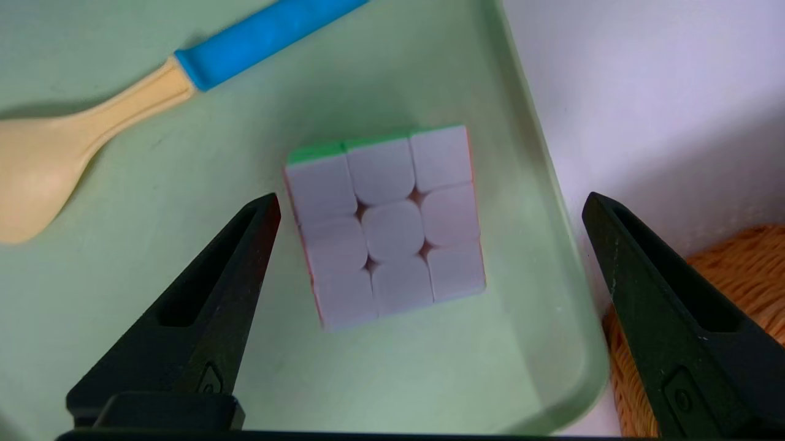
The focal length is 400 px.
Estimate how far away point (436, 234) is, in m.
0.124
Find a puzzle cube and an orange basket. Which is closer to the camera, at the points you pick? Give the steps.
Puzzle cube: pixel (386, 233), depth ≈ 12.0 cm
Orange basket: pixel (736, 269), depth ≈ 20.4 cm
Compare the depths: 12.0 < 20.4
Closer: puzzle cube
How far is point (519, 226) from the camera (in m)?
0.195
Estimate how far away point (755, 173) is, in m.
0.225
